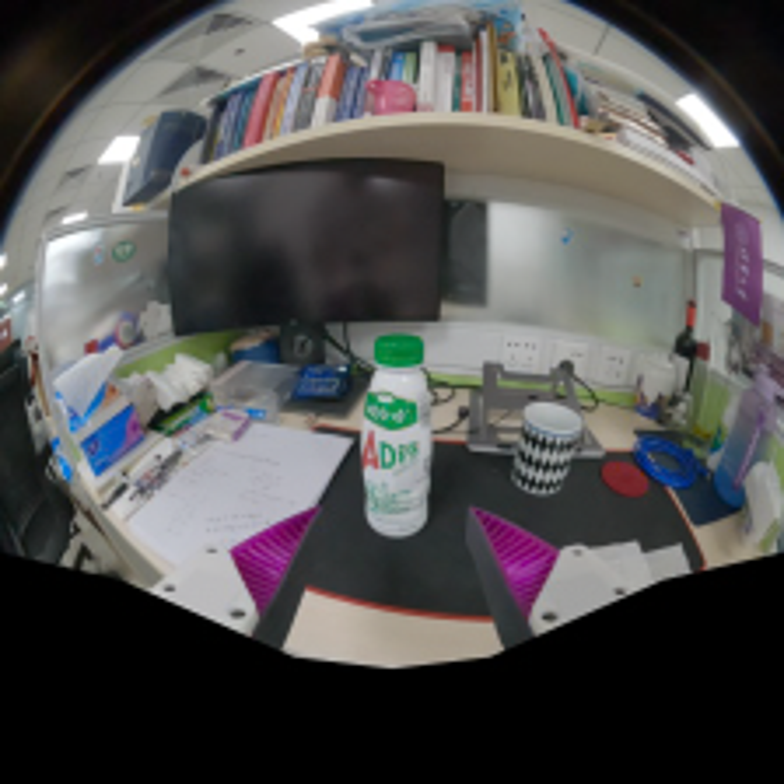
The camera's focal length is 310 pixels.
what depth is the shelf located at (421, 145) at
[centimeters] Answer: About 37.0 centimetres
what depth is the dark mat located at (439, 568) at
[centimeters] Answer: About 24.9 centimetres
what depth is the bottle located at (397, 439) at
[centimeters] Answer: About 24.1 centimetres
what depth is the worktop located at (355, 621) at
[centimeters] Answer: About 19.6 centimetres
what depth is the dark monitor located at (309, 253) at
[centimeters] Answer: About 50.2 centimetres
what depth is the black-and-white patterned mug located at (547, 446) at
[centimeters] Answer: About 31.5 centimetres
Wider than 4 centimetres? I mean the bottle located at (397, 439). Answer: Yes
